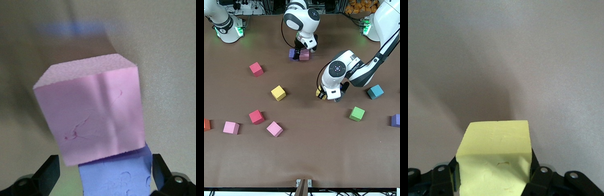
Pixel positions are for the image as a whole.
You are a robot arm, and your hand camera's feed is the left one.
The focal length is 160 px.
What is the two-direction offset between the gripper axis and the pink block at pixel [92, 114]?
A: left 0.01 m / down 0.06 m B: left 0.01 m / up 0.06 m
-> B: left 0.01 m / up 0.06 m
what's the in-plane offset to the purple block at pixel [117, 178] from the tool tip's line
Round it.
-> right 0.01 m / down 0.00 m
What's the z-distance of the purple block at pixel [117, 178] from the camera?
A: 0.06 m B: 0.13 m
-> B: 0.13 m
